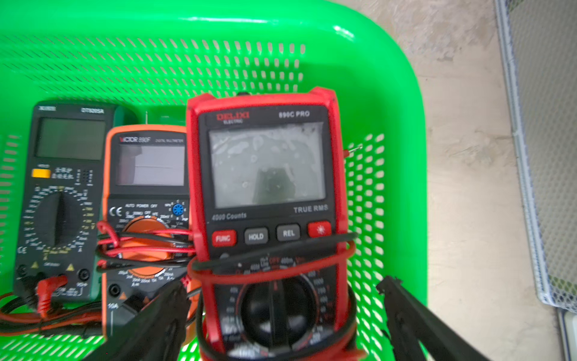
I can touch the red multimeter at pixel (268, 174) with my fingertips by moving 9 mm to the left, 44 mm up and 29 mm forward.
